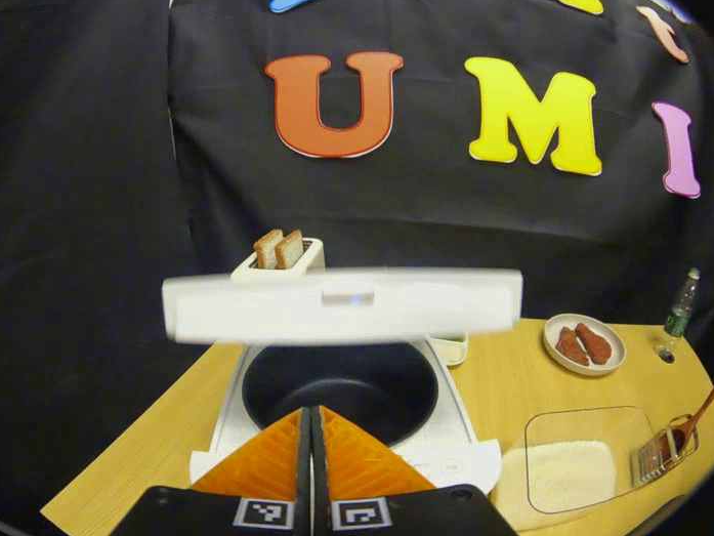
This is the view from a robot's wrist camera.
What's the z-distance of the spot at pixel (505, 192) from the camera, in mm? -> 655 millimeters or so.
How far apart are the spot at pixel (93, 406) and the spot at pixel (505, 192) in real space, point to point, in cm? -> I'd say 118 centimeters.
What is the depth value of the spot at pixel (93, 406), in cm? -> It's 57 centimeters away.
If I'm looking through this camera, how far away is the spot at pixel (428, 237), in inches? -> Its depth is about 28 inches.
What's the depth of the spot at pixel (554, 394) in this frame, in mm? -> Looks like 422 millimeters.
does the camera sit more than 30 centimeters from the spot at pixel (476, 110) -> Yes.
